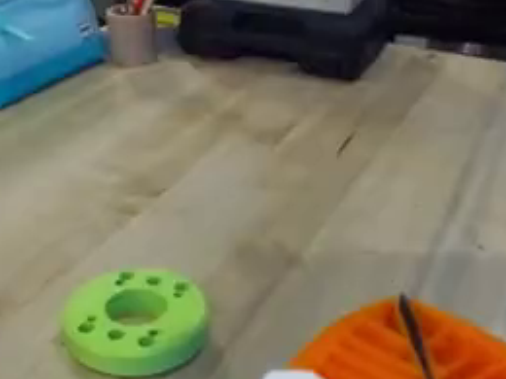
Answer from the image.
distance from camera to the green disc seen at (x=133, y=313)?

446 mm.

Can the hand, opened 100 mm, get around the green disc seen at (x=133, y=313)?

Yes.

